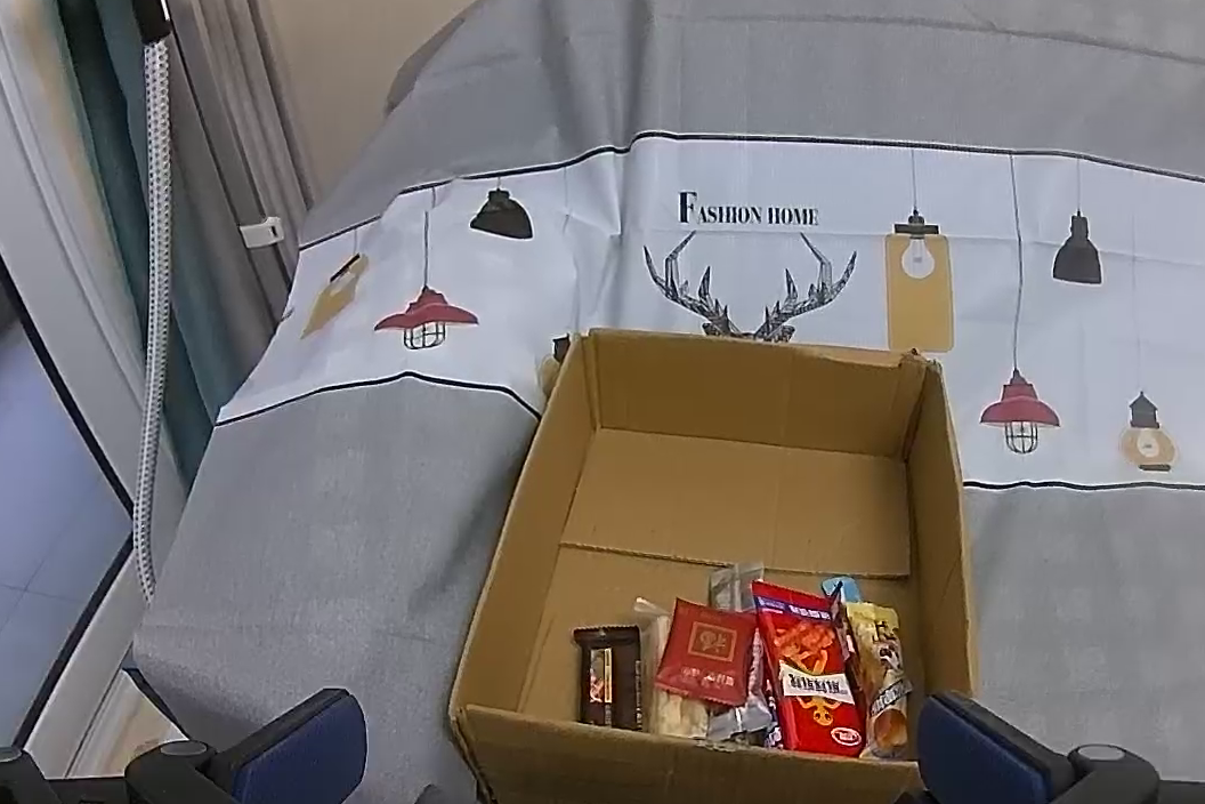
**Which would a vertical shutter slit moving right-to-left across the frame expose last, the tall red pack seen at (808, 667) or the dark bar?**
the dark bar

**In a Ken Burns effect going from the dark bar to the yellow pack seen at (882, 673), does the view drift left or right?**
right

